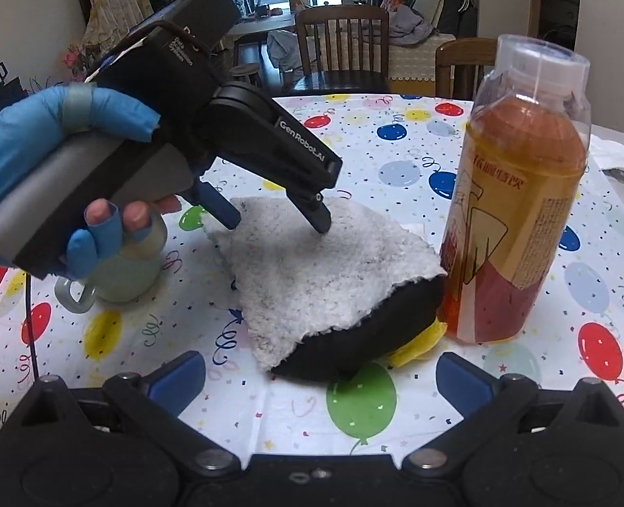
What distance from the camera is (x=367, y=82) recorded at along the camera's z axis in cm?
147.8

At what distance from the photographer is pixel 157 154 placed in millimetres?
165

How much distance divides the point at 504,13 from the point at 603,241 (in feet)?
6.113

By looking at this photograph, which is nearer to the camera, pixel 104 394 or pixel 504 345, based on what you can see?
pixel 104 394

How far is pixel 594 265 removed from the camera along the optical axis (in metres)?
0.254

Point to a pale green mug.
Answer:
(122, 265)

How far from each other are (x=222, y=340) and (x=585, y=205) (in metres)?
0.388

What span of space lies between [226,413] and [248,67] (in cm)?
317.5

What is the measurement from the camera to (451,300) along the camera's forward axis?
0.210 m

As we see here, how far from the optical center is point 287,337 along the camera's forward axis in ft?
0.695

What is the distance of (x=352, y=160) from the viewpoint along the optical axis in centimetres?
40.3

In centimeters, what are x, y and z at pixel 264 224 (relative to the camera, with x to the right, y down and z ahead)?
(-3.9, -2.4, 29.7)

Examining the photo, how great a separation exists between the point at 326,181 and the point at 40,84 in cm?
321.6

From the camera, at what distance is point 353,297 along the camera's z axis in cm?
21.2

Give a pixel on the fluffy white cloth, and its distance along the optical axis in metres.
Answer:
[316,275], 0.237 metres

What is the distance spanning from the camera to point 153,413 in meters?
0.069

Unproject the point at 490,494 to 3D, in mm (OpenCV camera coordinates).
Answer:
(28, 37, 42)

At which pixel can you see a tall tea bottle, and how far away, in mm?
(520, 212), 145 mm

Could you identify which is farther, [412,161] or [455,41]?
[455,41]

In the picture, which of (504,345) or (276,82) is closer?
(504,345)
